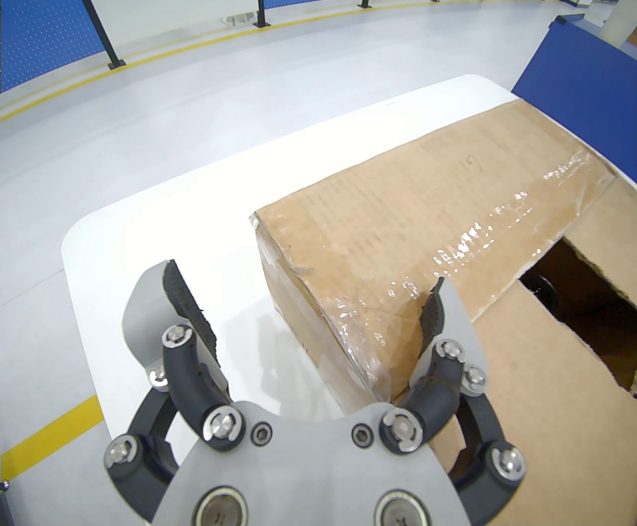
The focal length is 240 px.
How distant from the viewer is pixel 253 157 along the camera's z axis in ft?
1.287

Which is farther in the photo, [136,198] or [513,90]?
[513,90]

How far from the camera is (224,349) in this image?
9.89 inches

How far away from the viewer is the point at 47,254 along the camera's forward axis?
3.365ft

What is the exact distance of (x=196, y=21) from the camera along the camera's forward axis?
1.982 metres

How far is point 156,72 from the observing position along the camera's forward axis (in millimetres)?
1771

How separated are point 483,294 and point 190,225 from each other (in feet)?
1.091

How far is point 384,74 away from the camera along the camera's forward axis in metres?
1.910

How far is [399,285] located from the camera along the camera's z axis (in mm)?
131

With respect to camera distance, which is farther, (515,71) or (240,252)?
(515,71)

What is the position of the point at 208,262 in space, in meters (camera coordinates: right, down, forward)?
(-0.126, -0.007, 0.298)

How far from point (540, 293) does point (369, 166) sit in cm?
23.2

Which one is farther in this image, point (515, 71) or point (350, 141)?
point (515, 71)

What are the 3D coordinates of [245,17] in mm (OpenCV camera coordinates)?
(-635, -2513, 2217)

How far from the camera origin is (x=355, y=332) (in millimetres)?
117

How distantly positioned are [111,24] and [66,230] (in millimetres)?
1870

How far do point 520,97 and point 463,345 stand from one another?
3.718 feet

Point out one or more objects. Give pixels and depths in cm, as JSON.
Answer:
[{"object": "box", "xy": [423, 199], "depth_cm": 15.9}]
